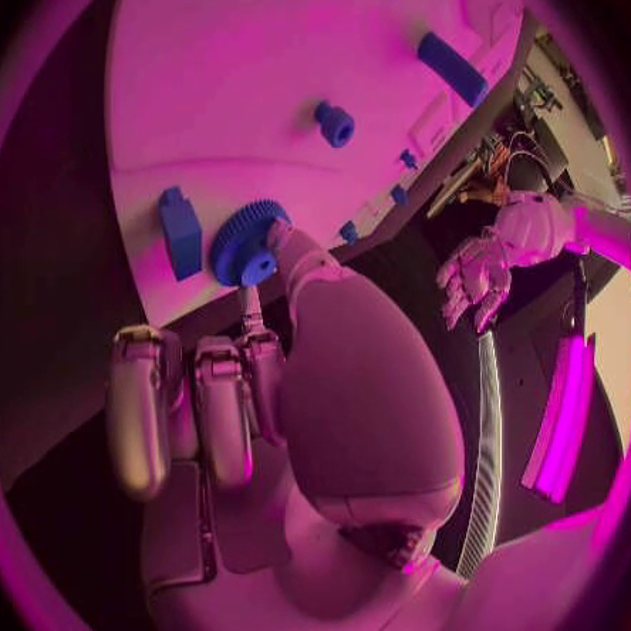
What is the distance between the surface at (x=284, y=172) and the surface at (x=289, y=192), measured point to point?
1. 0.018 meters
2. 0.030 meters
1.
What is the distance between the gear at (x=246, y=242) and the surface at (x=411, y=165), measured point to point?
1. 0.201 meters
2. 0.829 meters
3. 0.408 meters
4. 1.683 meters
1.
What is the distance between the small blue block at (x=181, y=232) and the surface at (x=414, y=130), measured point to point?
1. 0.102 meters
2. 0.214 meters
2.
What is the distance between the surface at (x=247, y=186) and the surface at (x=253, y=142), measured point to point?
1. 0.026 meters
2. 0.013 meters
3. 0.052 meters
1.
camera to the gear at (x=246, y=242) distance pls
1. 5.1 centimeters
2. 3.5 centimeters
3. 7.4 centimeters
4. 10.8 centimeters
4.
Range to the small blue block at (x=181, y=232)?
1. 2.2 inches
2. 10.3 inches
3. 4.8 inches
1.
